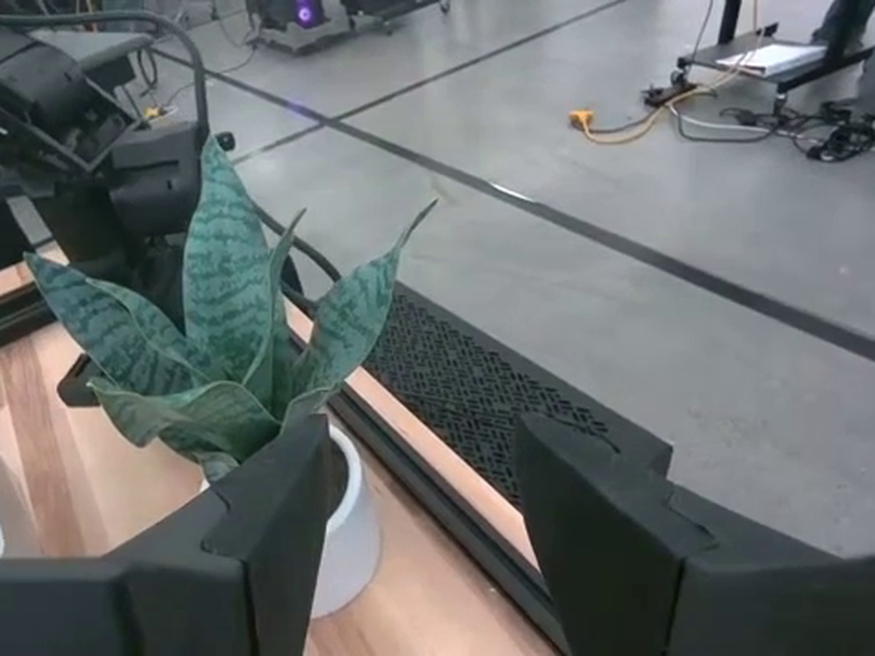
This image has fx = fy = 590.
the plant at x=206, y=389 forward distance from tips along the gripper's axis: 104 millimeters
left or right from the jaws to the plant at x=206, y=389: Left
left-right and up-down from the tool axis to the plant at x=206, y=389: Left by 69 millimeters / down by 42 millimeters
